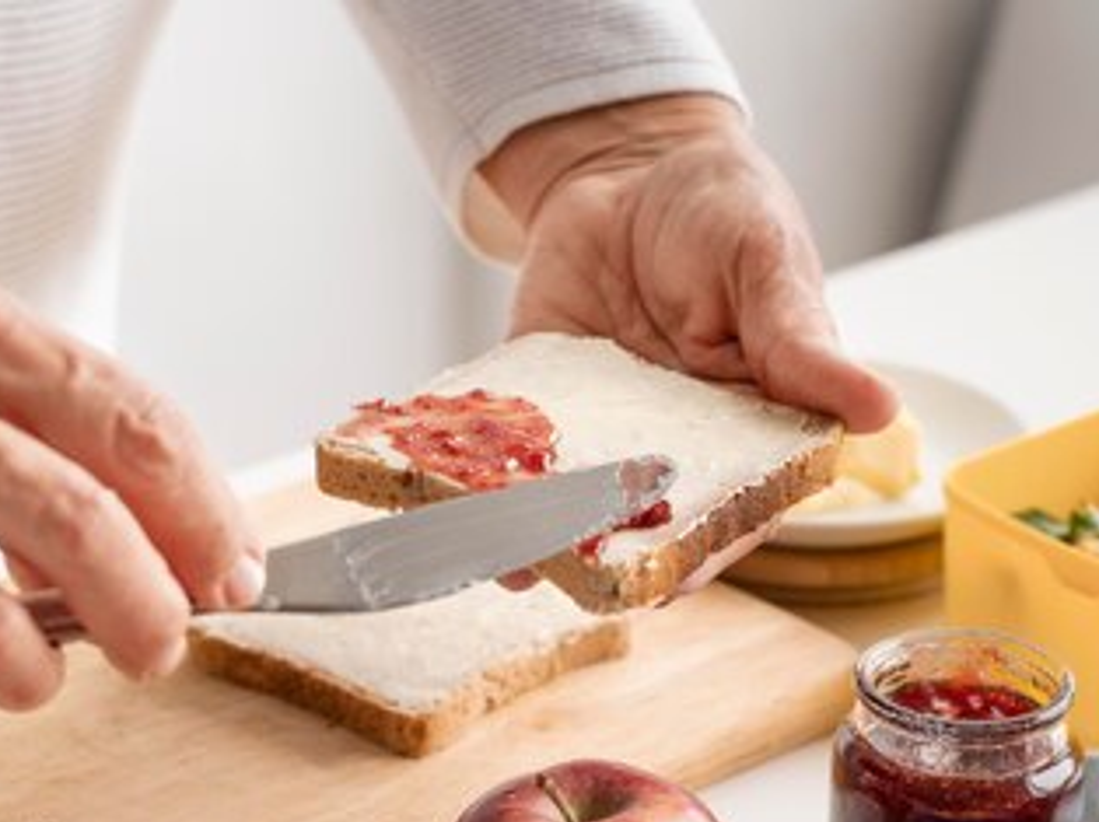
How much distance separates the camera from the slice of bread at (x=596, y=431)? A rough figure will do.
approximately 1.01 meters
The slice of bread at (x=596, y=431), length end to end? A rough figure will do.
approximately 0.13 meters
